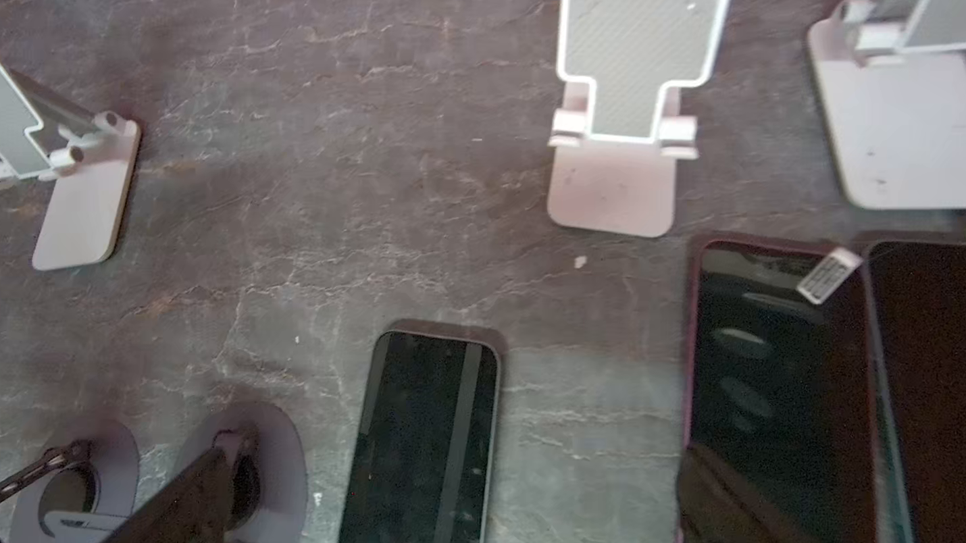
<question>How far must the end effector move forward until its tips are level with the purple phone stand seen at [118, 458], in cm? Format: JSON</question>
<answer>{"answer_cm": 11.8}</answer>
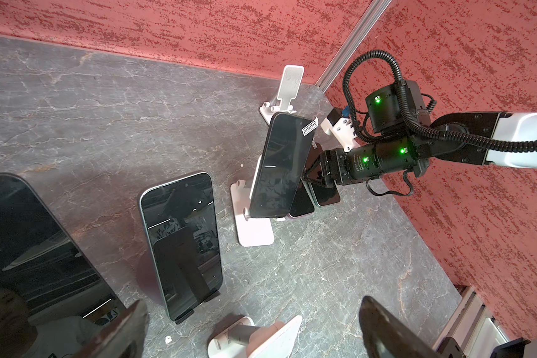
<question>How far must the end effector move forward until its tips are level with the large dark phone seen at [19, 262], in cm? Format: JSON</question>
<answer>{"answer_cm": 3.5}</answer>
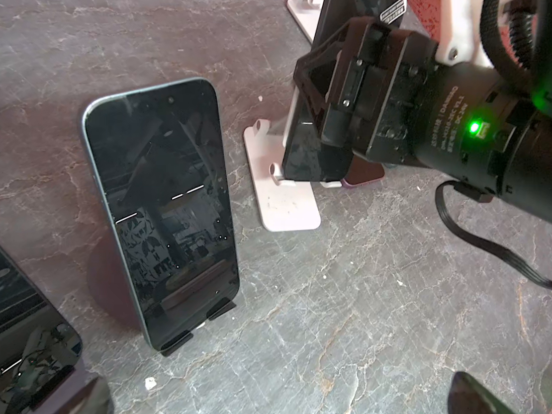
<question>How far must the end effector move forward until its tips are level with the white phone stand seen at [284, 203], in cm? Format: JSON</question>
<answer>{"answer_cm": 23.3}</answer>
